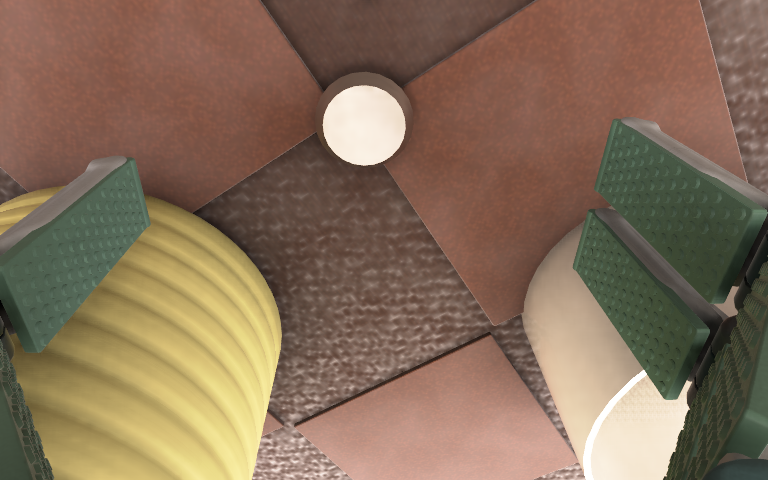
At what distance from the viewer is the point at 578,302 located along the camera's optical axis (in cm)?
22.2

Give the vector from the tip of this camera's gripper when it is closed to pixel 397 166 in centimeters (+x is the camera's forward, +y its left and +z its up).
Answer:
(5.6, -1.1, 1.9)

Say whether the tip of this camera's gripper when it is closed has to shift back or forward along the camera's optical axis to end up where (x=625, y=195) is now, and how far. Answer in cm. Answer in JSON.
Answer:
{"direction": "back", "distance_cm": 1.9}

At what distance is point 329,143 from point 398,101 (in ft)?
0.12

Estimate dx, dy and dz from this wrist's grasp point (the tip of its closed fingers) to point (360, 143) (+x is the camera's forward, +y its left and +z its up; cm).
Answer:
(4.1, 0.6, 2.7)

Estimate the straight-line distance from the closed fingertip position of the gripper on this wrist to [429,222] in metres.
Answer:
0.08

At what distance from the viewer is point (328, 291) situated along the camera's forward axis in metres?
0.27

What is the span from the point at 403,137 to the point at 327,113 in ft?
0.11

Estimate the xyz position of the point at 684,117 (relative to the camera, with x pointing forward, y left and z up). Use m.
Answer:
(0.223, -0.137, 0.056)

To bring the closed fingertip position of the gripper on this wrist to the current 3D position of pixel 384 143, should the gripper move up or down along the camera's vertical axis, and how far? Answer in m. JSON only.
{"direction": "up", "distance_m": 0.027}

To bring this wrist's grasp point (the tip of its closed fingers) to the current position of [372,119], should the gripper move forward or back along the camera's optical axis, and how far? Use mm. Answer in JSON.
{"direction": "forward", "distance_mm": 36}

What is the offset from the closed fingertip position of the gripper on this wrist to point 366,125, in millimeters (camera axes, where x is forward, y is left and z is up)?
(37, 3, 34)

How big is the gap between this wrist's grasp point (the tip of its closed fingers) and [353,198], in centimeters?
7.0

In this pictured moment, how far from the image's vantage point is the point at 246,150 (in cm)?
22.5

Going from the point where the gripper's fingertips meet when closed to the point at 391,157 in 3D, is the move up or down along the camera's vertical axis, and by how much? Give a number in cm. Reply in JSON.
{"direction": "up", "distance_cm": 2.2}

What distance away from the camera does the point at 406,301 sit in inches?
10.94

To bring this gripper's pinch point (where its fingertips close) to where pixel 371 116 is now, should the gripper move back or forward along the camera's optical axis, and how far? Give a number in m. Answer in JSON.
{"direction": "forward", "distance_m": 0.035}

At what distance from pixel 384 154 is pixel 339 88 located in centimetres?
3.5

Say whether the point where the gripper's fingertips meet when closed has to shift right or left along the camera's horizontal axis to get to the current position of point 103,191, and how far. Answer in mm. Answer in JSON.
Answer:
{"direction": "left", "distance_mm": 80}

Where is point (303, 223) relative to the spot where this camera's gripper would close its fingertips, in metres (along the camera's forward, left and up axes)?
(0.075, 0.037, -0.007)
